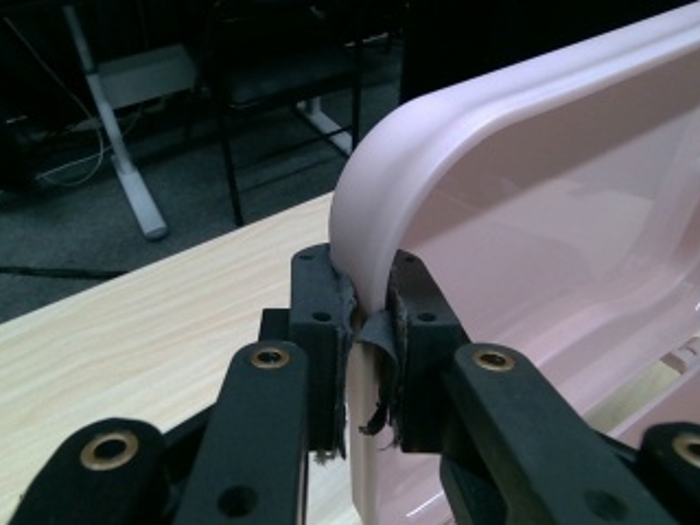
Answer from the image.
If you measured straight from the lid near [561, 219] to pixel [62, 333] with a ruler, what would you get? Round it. I'd say 40 cm.
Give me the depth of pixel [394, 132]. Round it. Maybe 9 cm.
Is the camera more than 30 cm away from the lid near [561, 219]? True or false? false
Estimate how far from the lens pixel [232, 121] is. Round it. Depth: 194 cm.
